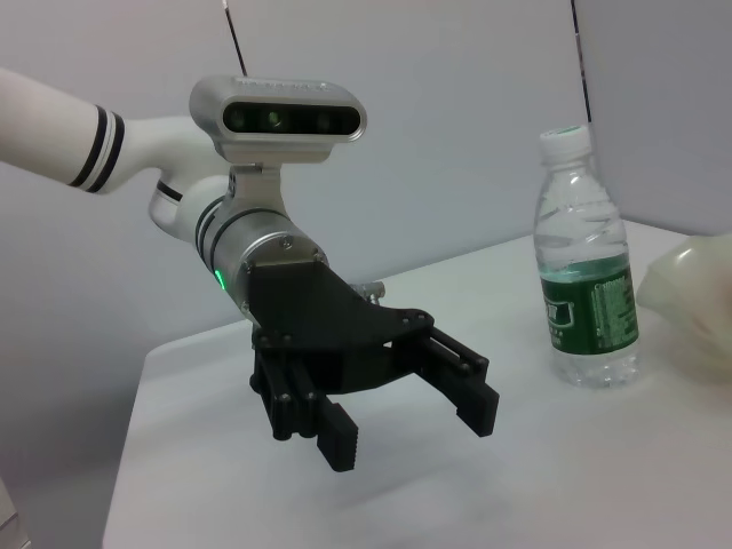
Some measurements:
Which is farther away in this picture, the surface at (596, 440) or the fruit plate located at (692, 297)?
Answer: The fruit plate located at (692, 297) is farther.
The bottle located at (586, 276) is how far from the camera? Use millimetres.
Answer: That's 462 millimetres.
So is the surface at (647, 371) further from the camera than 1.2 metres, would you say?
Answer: nope
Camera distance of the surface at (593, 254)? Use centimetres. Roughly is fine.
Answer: It's roughly 46 centimetres from the lens.
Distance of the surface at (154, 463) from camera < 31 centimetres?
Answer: nope
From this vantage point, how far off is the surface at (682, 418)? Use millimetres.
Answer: 431 millimetres, roughly.
